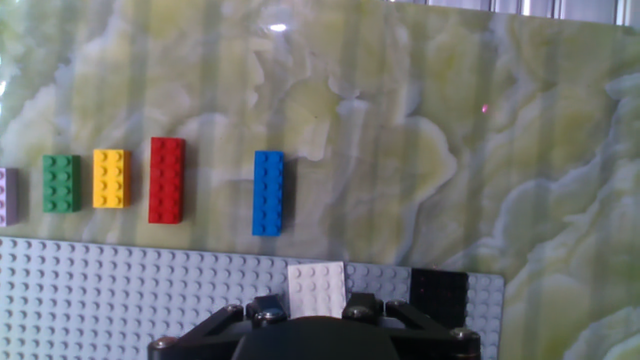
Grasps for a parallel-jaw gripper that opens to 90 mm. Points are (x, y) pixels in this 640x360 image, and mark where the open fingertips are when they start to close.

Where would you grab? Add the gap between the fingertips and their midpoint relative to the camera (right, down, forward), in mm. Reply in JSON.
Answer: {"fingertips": [[61, 251], [69, 114]], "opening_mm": 77, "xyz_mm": [-143, 4, 252]}

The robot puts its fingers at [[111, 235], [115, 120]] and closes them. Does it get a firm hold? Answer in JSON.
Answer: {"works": true}

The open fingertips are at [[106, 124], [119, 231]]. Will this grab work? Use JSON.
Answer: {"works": true}

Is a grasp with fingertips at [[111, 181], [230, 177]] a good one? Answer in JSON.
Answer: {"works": false, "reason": "blocked"}

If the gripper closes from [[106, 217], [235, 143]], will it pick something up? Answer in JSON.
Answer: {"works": false, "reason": "blocked"}

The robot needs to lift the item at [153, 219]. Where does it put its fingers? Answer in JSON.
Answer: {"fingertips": [[164, 121], [173, 237]]}

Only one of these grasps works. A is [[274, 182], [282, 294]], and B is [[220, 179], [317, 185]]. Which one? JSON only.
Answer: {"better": "B", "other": "finger_hits_object"}

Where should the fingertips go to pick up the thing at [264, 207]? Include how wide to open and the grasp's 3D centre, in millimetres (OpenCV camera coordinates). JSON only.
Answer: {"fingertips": [[236, 192], [302, 193]], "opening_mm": 38, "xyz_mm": [-31, 10, 258]}

